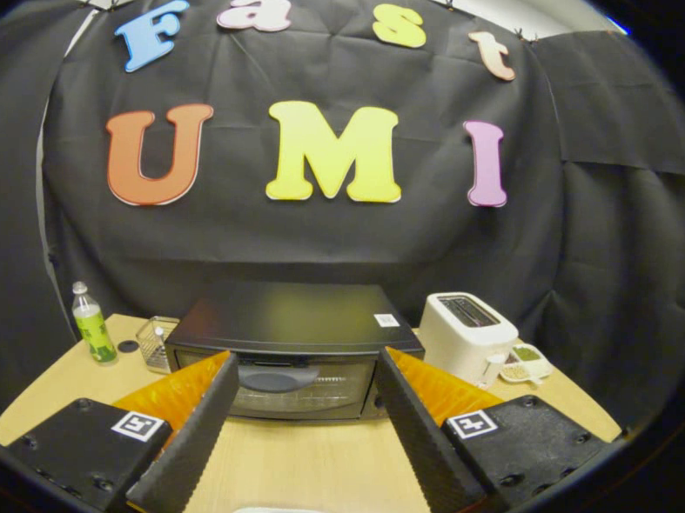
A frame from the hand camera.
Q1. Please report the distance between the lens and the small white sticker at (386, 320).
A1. ~39.5 cm

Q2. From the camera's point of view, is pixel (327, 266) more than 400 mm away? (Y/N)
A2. Y

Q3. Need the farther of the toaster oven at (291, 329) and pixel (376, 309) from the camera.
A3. pixel (376, 309)

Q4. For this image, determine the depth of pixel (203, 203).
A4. ~62.6 cm

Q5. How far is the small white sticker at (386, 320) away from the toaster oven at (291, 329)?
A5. ~13.6 cm

